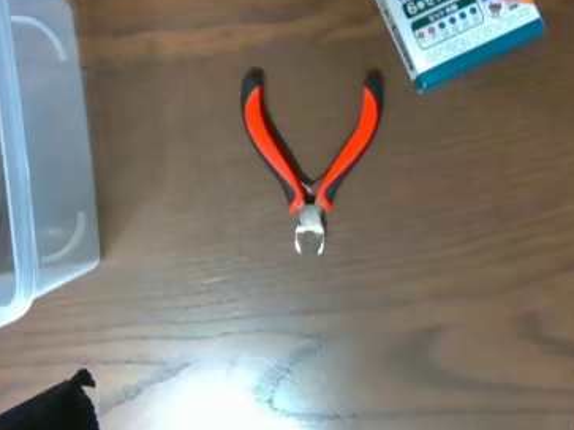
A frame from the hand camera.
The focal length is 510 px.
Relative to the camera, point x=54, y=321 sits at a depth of 32.6 cm.
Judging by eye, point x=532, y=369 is 30.3 cm from the camera.
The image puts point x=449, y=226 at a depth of 30.4 cm.
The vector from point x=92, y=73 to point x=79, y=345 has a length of 16.5 cm.
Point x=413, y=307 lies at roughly 30.8 cm from the camera.
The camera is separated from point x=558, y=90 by 29.6 cm.
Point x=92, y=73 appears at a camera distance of 31.9 cm.
